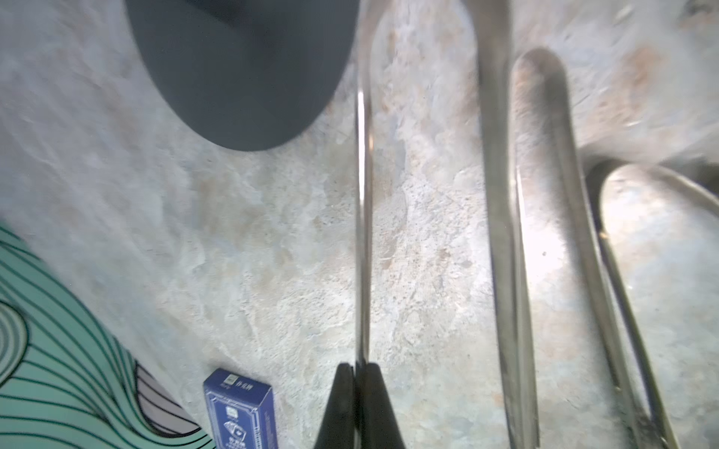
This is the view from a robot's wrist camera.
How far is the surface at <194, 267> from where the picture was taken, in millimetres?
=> 211 mm, roughly.
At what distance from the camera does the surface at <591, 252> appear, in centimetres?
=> About 12.4 cm from the camera.
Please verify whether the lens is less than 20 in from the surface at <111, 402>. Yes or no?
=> yes
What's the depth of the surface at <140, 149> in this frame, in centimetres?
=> The depth is 18.8 cm.
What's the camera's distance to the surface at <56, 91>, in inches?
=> It's 7.6 in away.
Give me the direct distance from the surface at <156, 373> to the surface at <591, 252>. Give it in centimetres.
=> Around 39.6 cm.
